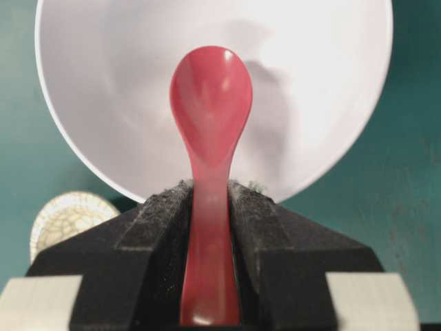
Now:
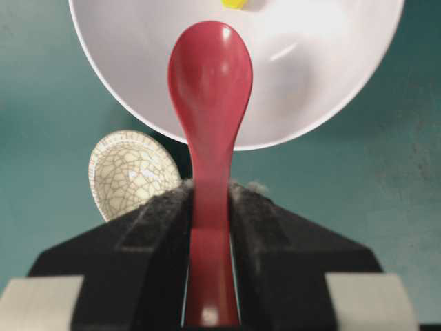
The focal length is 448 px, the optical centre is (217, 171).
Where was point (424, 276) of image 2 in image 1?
out of view
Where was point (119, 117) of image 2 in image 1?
[75, 178]
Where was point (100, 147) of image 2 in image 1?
[49, 209]
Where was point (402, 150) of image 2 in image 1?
[380, 240]
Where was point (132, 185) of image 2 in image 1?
hidden
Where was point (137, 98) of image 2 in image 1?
[98, 151]
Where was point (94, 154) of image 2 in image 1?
[41, 216]
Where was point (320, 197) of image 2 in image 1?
hidden
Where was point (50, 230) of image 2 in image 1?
out of view
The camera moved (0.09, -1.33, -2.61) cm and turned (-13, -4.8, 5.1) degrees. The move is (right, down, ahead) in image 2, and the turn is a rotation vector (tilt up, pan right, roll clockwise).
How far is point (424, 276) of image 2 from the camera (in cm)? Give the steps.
Same point in image 1: out of view, so can't triangulate
Estimated depth: about 27.8 cm
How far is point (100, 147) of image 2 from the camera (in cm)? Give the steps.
Same point in image 1: (49, 209)
Lens distortion: small
Without the rotation = (49, 209) rotated by (13, 4.8, -5.1) degrees = (90, 120)
Shift in y = 120 - 147 = -27 px
Pixels from centre = 120 - 171 = -51 px
Depth = (focal length * move down - pixels from centre * move ahead) / shift = (448 * (-1.33) - (-51) * (-2.61)) / (-27) = (-595.84 - 133.11) / (-27) = -728.95 / (-27) = 27.0 cm
